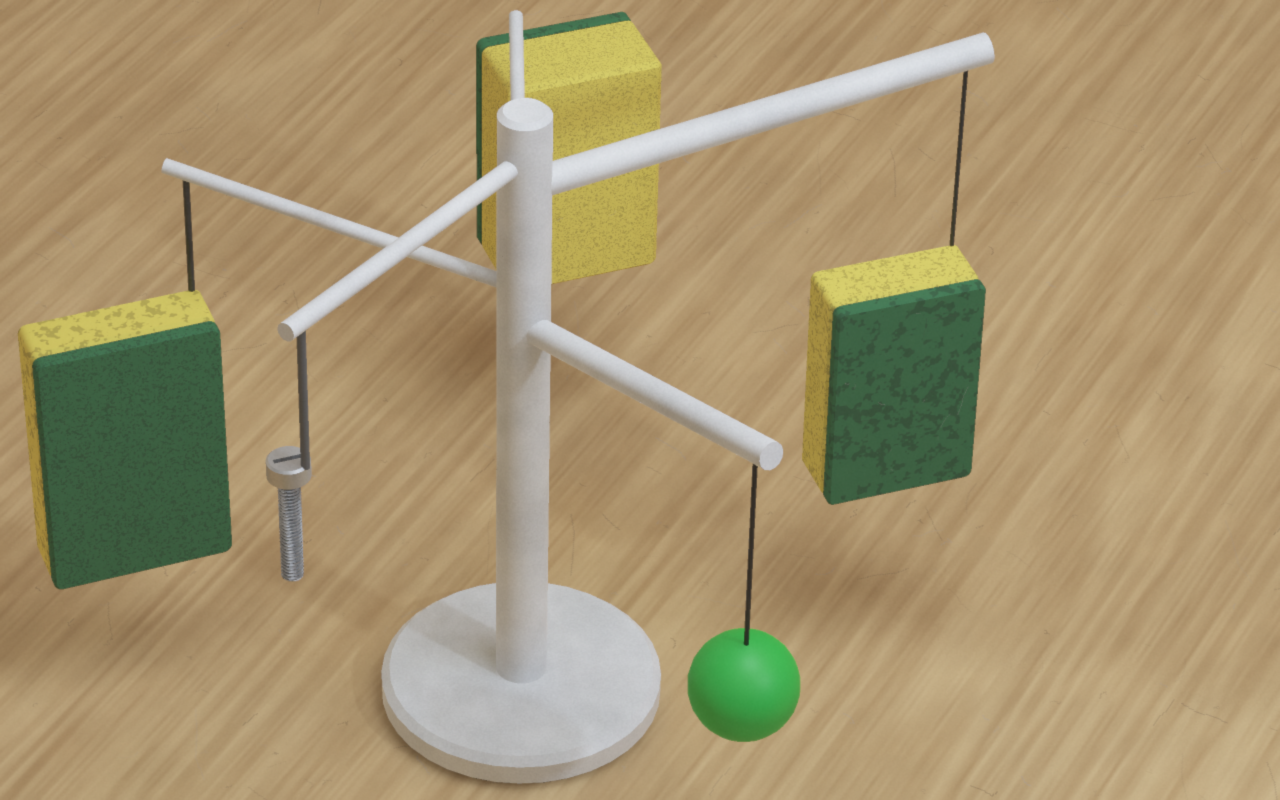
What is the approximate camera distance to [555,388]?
1.796 metres

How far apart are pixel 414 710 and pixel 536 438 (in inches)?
4.98

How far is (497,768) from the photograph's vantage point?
1597 millimetres

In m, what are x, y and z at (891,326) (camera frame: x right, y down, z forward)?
(0.091, -0.027, 1.563)

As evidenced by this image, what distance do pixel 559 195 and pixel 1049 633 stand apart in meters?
0.257

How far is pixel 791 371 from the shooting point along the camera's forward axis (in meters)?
1.808

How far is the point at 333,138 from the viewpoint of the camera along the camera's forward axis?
1.937 metres

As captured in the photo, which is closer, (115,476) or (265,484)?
(115,476)

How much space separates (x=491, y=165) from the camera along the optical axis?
5.574ft

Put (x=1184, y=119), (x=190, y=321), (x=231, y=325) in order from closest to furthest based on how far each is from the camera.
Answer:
(x=190, y=321), (x=231, y=325), (x=1184, y=119)

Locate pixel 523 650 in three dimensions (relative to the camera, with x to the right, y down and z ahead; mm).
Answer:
(-44, 94, 1618)

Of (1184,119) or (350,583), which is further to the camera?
(1184,119)

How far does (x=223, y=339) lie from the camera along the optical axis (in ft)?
5.962

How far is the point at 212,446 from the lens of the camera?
1.583 m

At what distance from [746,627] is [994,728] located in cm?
18.1

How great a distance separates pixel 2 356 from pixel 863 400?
1.363 ft

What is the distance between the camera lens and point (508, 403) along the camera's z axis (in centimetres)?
154.8

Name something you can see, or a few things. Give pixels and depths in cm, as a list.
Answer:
- bolt [290,507]: 145.1 cm
- sponge [126,438]: 156.6 cm
